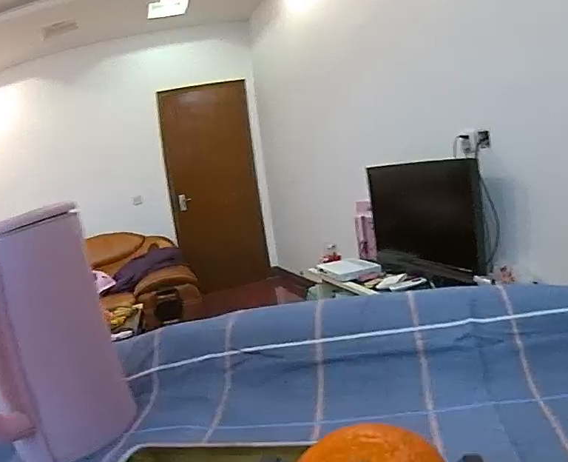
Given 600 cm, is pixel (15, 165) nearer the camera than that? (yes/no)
yes
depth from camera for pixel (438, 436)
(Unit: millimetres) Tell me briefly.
Measured from the camera, pixel (438, 436) is 273 mm away.
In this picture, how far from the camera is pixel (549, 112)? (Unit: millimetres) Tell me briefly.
The camera is separated from pixel (549, 112) by 1286 mm.
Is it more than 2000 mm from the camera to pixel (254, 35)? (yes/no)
yes
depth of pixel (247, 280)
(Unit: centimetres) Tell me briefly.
Pixel (247, 280) appears at a camera distance of 452.1 cm.
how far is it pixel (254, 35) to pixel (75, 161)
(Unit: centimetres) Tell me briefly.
In the real scene, pixel (254, 35) and pixel (75, 161) are separated by 203.6 cm, point to point.
